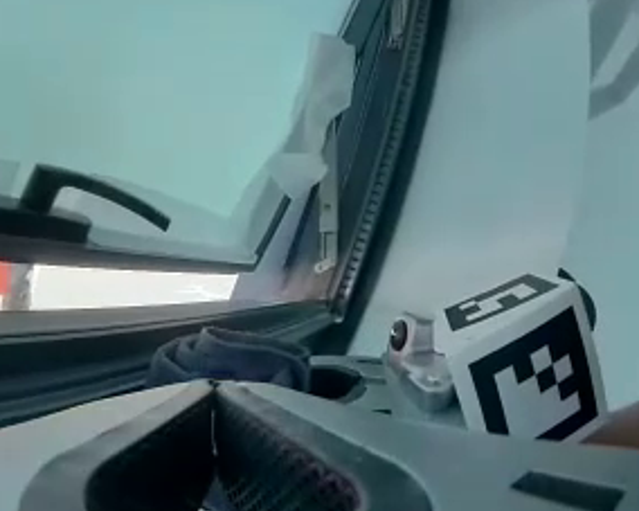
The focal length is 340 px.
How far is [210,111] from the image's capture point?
14.60 inches

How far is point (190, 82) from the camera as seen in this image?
0.321 meters

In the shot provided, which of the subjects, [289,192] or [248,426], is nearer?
[248,426]

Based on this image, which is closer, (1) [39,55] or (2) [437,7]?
(1) [39,55]

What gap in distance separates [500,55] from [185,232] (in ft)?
1.931

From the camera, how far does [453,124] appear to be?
54.3cm

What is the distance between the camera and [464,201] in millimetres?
527

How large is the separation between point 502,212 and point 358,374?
41.2 centimetres

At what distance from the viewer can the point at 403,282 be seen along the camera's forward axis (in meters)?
0.556

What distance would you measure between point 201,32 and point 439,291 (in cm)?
47.4

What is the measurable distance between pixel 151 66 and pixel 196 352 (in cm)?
27.5

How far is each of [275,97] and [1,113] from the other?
371 mm

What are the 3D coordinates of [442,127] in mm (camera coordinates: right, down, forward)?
(209, -203, 551)

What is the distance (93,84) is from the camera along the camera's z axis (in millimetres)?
225

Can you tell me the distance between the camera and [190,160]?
0.383 meters

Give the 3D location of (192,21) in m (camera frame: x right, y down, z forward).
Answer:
(-0.117, -0.242, 0.282)

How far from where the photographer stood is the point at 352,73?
51.6 centimetres

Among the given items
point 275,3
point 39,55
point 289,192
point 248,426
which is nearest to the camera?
point 248,426

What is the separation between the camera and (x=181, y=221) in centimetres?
42.5

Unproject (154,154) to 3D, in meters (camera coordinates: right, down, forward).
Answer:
(-0.177, -0.111, 0.328)

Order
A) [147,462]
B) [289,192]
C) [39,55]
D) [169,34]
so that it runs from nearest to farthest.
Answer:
[147,462], [39,55], [169,34], [289,192]

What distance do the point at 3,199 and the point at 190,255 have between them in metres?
0.255

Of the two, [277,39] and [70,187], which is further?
[277,39]
